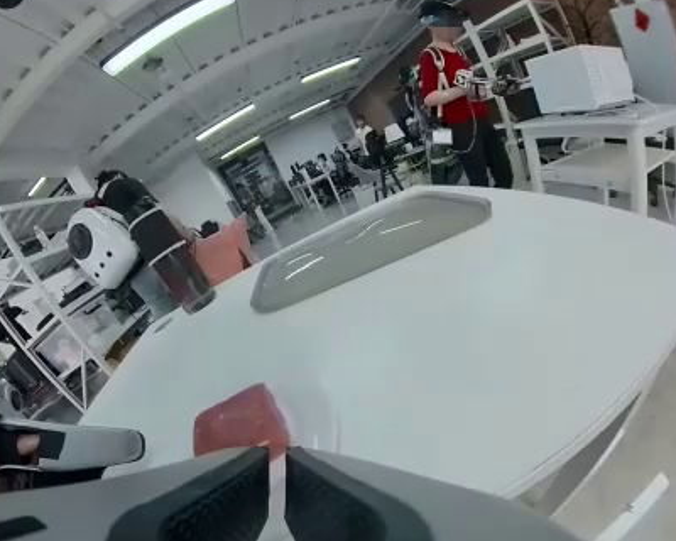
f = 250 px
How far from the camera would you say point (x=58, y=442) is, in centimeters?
The camera is 7.3 cm from point (x=58, y=442).
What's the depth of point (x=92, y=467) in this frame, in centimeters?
I'd estimate 8.2 cm.
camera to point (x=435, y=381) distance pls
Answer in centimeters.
Roughly 15.1 cm.
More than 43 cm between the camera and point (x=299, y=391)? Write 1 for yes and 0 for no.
0
